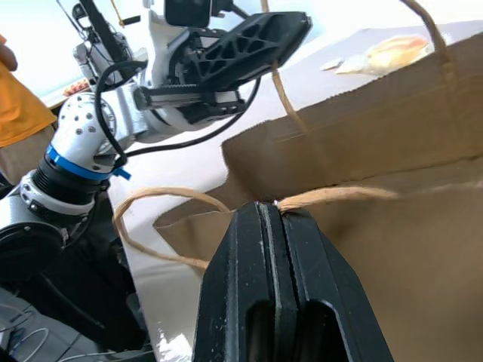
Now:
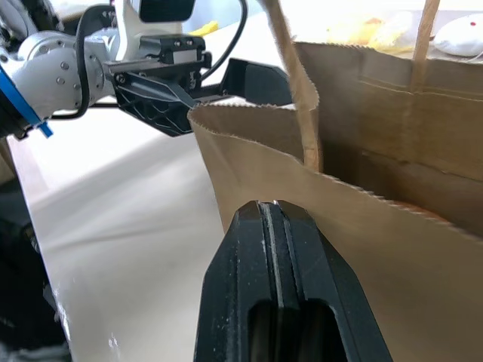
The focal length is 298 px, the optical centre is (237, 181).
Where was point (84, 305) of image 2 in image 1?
[162, 304]
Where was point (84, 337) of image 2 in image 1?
[162, 326]
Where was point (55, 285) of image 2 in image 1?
[141, 288]
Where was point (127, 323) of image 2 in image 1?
[192, 317]
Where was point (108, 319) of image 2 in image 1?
[178, 314]
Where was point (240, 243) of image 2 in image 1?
on the gripper
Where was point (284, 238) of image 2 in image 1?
on the gripper
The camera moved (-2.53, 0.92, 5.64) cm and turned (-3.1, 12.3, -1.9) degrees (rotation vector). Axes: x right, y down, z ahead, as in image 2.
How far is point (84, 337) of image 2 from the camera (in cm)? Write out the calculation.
Same point in image 1: (162, 326)
Lens distortion: small
With the camera's turn undone = (162, 326) rotated by (3.1, -12.3, 1.9) degrees = (87, 314)
Shift in y = 314 - 337 = -23 px
Pixels from centre = 314 - 181 = 133 px
Depth = (focal length * move down - pixels from centre * move ahead) / shift = (298 * 0.92 - 133 * 5.64) / (-23) = (274.16 - 750.12) / (-23) = -475.96 / (-23) = 20.7 cm
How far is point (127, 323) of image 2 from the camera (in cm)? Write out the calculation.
Same point in image 1: (192, 317)
Lens distortion: small
With the camera's turn undone = (192, 317) rotated by (3.1, -12.3, 1.9) degrees = (121, 303)
Shift in y = 303 - 323 = -20 px
Pixels from centre = 303 - 181 = 122 px
Depth = (focal length * move down - pixels from centre * move ahead) / shift = (298 * 0.92 - 122 * 5.64) / (-20) = (274.16 - 688.08) / (-20) = -413.92 / (-20) = 20.7 cm
